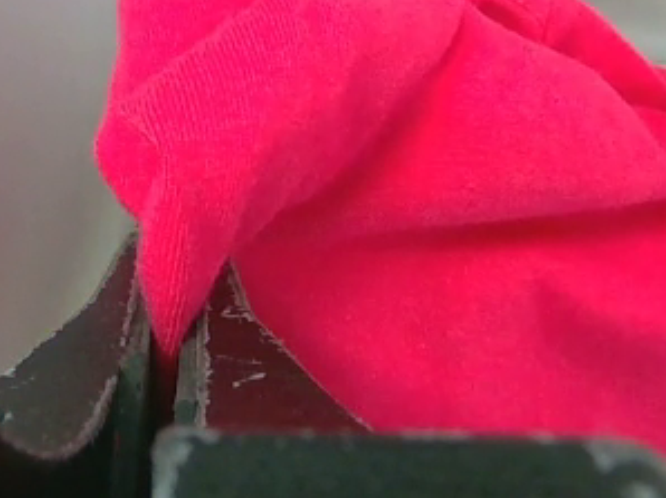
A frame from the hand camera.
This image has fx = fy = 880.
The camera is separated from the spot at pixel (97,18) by 307 millimeters.
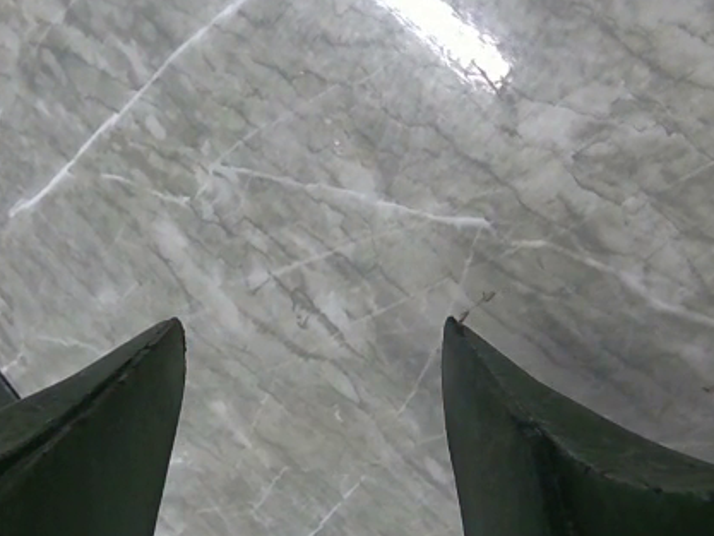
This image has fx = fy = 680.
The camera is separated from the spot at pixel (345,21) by 170 millimeters.
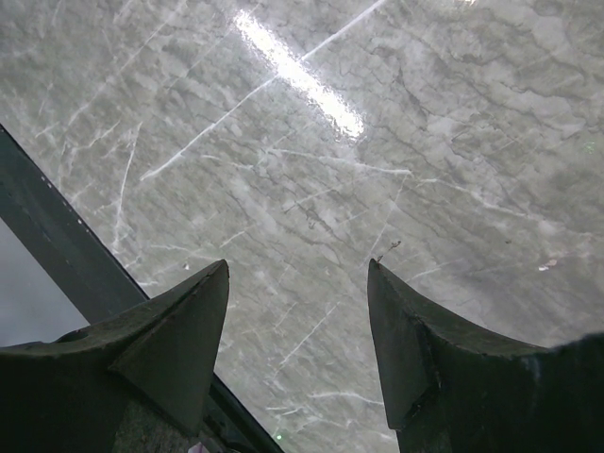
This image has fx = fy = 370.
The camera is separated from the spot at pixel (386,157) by 206 millimeters.
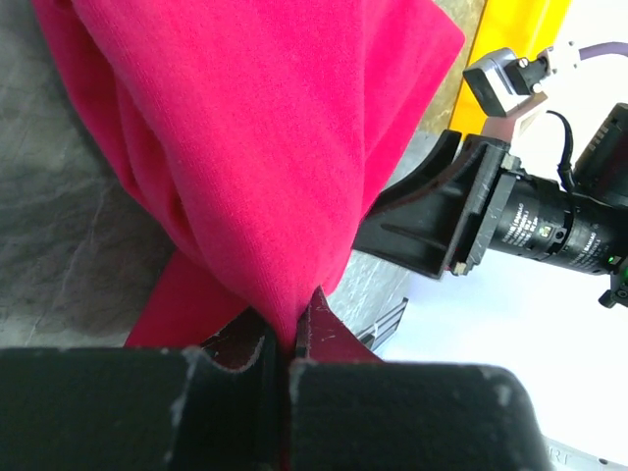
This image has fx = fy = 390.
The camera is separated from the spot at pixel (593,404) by 630 millimeters.
